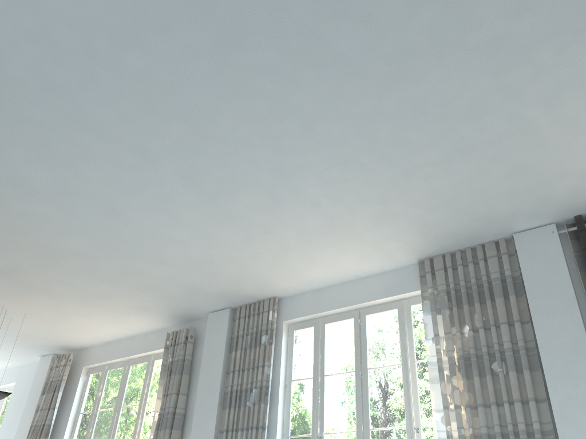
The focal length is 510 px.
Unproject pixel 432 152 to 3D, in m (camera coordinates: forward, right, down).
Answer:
(3.98, 1.09, -0.58)

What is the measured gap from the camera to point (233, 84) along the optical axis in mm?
3494

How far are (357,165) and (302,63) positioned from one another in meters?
1.11

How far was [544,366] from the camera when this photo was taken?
417cm

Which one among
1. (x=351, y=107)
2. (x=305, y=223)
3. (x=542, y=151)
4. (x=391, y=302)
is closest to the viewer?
(x=351, y=107)

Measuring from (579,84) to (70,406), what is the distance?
7.92m

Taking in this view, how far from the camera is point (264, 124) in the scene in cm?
380

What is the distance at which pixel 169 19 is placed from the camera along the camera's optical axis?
309 centimetres

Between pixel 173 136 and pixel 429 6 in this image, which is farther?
pixel 173 136

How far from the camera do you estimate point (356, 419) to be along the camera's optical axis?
513 centimetres

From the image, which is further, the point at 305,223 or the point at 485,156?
the point at 305,223

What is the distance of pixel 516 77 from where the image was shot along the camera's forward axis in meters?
3.33

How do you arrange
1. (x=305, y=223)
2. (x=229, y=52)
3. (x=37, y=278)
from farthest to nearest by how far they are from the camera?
(x=37, y=278) → (x=305, y=223) → (x=229, y=52)

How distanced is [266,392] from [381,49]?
4.03 m

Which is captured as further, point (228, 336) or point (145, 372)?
point (145, 372)

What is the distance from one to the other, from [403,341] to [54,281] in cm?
424

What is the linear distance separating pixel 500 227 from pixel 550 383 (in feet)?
4.78

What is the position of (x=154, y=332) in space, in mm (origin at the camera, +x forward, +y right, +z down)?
(7521, -2057, 1588)

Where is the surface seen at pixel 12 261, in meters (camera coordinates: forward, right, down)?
(5.86, -3.24, 0.41)

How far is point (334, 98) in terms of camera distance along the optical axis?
355 cm

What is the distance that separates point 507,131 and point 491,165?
0.39m

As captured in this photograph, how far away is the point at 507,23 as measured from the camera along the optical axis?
9.86 feet

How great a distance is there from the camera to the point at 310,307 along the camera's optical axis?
19.8 feet
